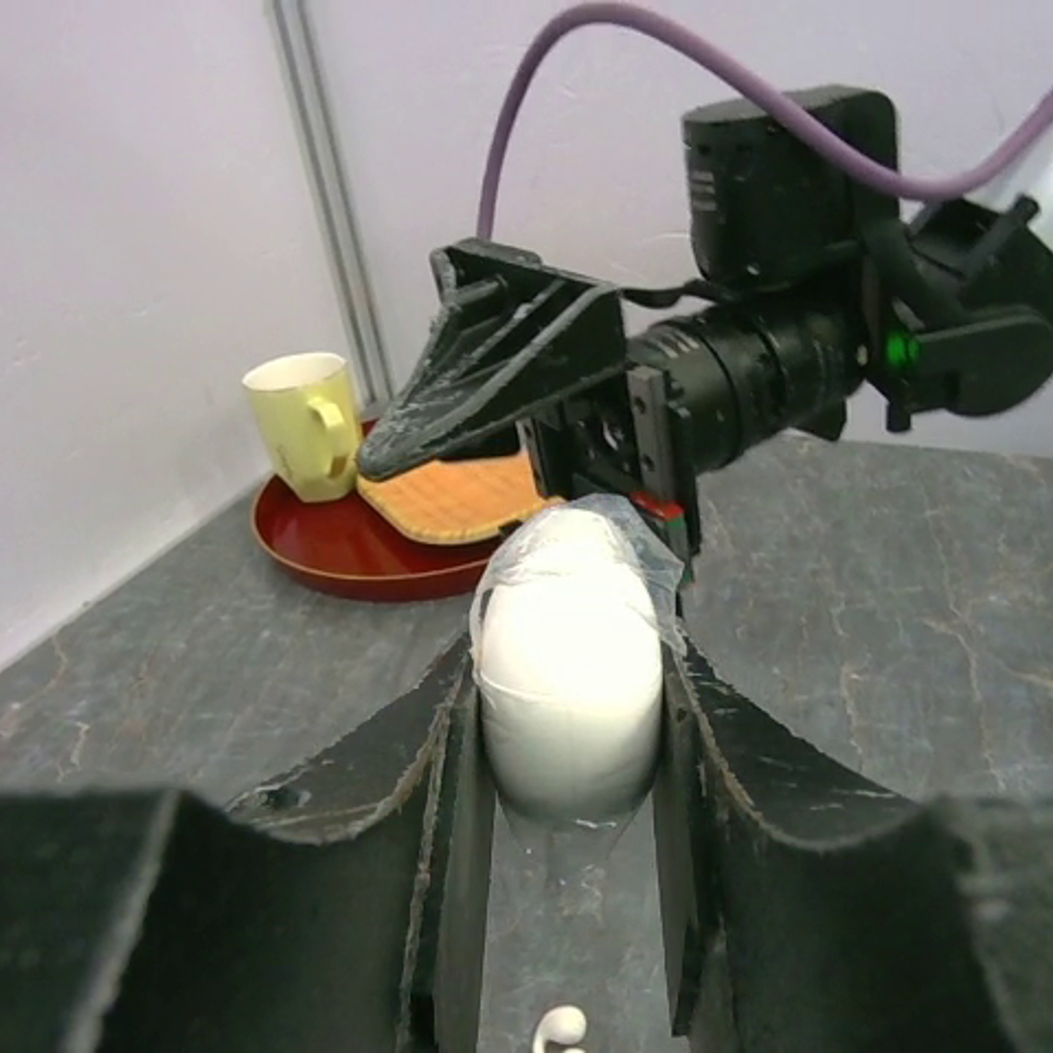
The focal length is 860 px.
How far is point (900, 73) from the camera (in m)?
0.643
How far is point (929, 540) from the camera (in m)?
0.614
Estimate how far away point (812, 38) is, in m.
0.651
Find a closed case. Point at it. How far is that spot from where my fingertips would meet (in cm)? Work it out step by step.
Where the fingertips would meet: pixel (580, 637), depth ≈ 14.9 cm
Closed case: pixel (569, 670), depth ≈ 10.7 cm
Ahead = object depth - fingertip depth = 10.7 - 14.9 = -4.2 cm
Right of the fingertips ≈ -0.1 cm
Down from the fingertips ≈ -0.1 cm
Distance = √(ahead² + right² + down²) = √((-4.2)² + (-0.1)² + (-0.1)²) = 4.2 cm
